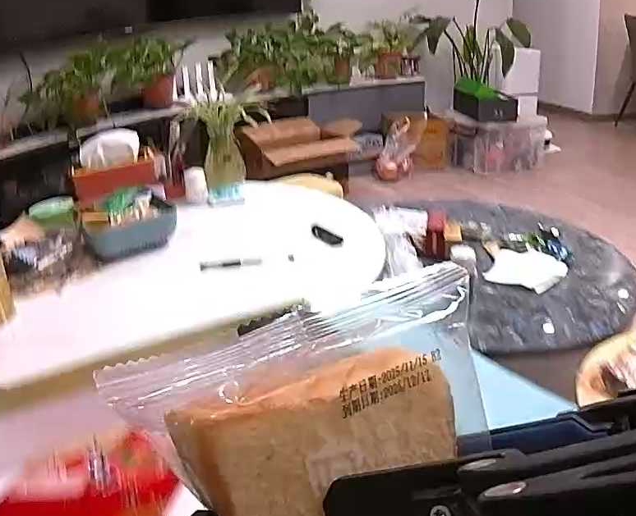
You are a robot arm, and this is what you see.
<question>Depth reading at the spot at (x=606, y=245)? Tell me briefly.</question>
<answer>It's about 119.1 centimetres away.</answer>
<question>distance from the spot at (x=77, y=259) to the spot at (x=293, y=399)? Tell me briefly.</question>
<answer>Close to 95.6 centimetres.</answer>
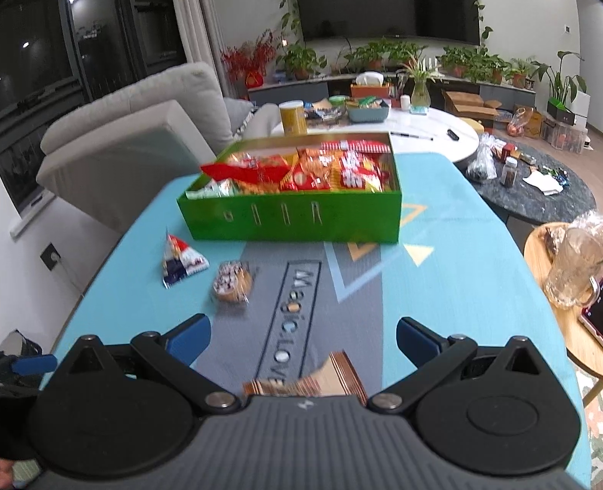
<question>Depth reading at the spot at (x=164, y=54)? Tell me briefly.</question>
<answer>It's about 163.4 centimetres away.</answer>
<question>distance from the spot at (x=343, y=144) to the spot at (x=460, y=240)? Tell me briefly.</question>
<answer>Close to 19.9 centimetres.</answer>
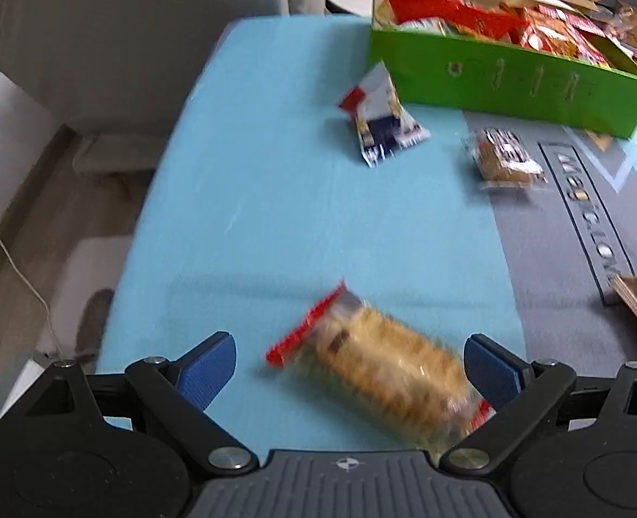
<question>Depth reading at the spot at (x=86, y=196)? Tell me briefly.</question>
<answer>It's about 101.0 centimetres away.</answer>
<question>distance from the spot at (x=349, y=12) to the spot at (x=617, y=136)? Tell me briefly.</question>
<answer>Close to 62.9 centimetres.</answer>
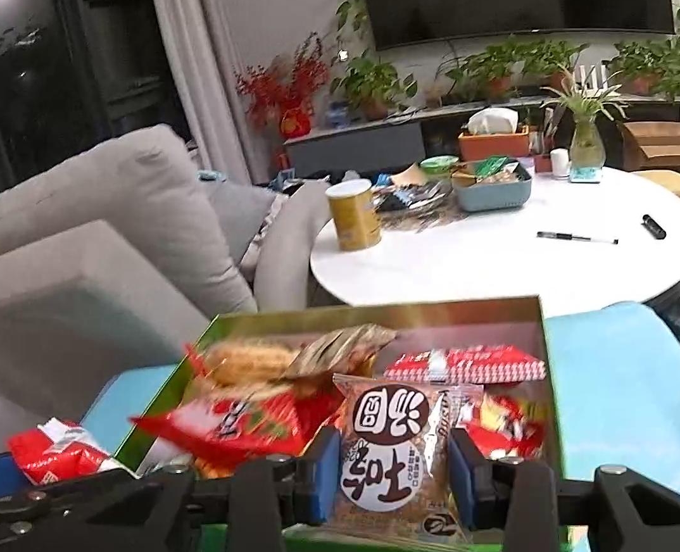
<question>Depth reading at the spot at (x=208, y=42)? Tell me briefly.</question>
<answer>It's about 206.0 centimetres away.</answer>
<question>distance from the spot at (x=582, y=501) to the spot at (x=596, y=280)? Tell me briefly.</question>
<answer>Close to 60.7 centimetres.</answer>
